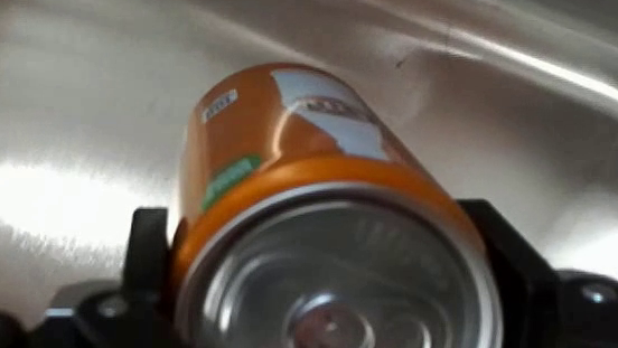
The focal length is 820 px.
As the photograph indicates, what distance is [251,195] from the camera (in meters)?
0.14

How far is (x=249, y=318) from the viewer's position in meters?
0.14

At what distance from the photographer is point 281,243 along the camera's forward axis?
143 mm

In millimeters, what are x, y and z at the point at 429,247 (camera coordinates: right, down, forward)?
(20, 13, 147)

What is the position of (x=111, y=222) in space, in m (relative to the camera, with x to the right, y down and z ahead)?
(-0.058, 0.014, 0.234)

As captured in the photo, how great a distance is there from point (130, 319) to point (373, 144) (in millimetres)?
60

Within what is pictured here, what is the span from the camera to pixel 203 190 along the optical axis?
15.5 centimetres

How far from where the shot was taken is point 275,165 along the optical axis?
14.6cm

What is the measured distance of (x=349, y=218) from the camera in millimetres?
144

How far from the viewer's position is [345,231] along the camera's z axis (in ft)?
0.47

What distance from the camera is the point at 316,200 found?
0.14 metres

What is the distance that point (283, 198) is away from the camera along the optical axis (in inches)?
5.54

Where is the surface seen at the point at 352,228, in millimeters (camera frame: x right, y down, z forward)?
(7, 9, 144)
